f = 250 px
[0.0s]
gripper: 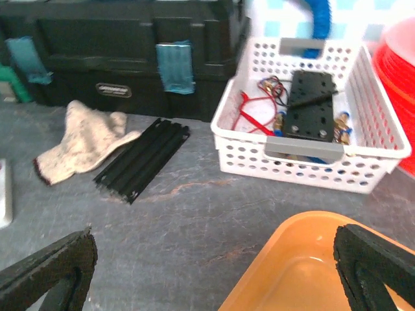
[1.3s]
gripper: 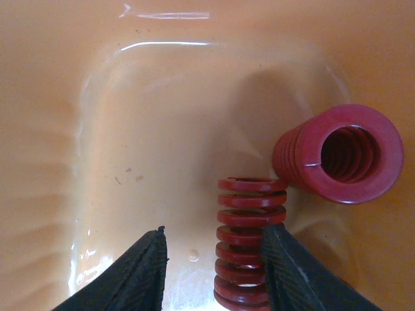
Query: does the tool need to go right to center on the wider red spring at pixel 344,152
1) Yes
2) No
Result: 1
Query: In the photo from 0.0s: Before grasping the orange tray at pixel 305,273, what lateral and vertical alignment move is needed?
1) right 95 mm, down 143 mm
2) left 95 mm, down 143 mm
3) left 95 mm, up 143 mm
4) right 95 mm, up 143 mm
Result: 1
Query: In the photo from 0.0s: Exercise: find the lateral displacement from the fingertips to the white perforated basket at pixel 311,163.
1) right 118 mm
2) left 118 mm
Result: 1
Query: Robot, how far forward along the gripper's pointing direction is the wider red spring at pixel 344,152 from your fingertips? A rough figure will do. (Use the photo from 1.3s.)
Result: 13 mm.
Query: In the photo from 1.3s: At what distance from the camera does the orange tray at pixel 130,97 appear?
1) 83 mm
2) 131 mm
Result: 2
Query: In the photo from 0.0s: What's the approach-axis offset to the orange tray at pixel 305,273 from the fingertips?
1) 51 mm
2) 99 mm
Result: 2
